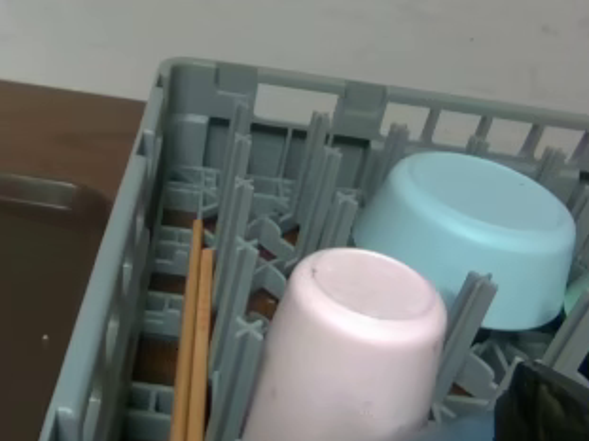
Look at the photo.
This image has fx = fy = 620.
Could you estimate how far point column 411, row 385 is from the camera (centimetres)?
22.2 centimetres
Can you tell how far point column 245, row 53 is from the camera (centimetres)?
58.8 centimetres
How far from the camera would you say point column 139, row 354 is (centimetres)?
32.0 centimetres
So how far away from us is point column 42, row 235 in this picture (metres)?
0.388 metres
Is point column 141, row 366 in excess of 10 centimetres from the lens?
yes
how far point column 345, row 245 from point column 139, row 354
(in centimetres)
13.7 centimetres
